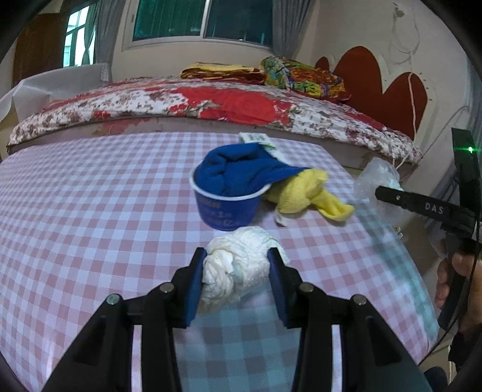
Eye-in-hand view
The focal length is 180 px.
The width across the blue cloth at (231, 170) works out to 5 cm.
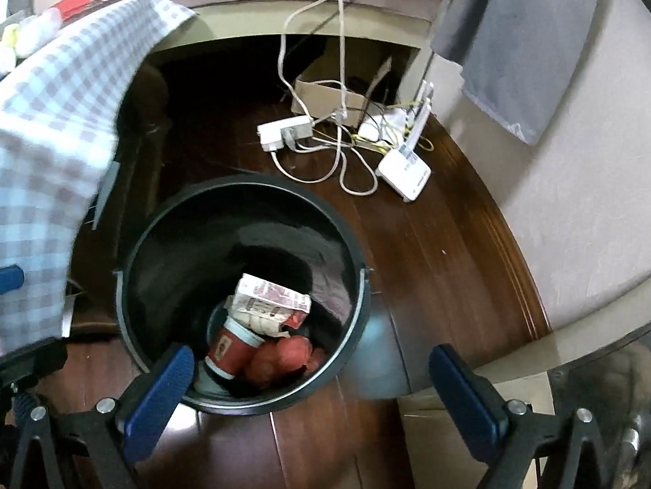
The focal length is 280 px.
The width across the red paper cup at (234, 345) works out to 6 cm.
